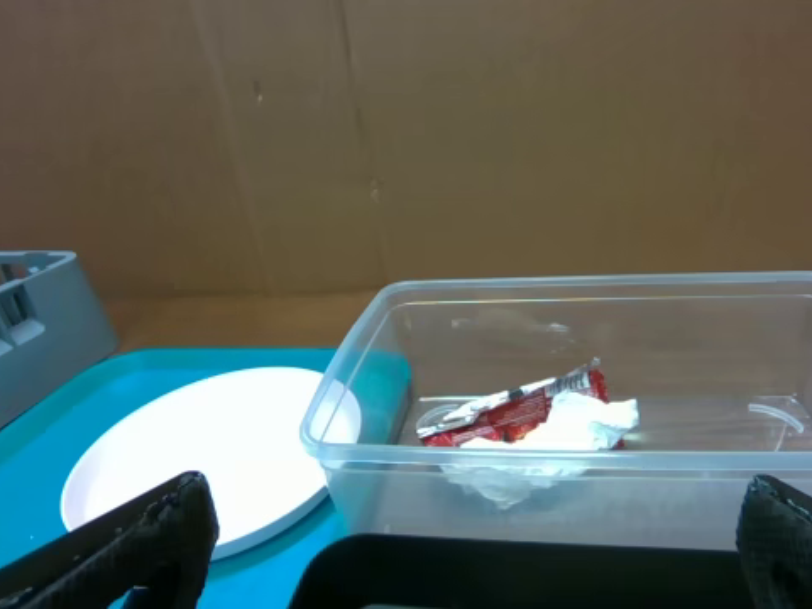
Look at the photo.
Input: How far in the gripper's pointing direction does the round plate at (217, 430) lie beyond the fingertips?
Output: 0.260 m
Input: How far apart sideways are the gripper tips and the round plate, and in what direction?
Output: left: 0.195 m
